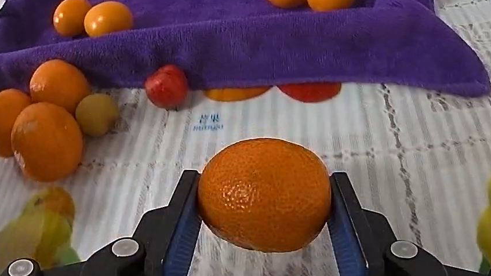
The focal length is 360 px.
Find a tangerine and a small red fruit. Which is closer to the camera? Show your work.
Tangerine: pixel (264, 195), depth: about 9.2 cm
Small red fruit: pixel (166, 86), depth: about 18.9 cm
Comparison: 9.2 < 18.9
Closer: tangerine
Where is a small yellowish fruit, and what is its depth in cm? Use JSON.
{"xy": [97, 115], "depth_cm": 18.2}
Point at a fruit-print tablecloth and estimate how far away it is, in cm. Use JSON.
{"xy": [461, 148], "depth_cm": 15.7}
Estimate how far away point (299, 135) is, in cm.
17.8
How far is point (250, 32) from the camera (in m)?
0.188
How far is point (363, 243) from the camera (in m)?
0.078
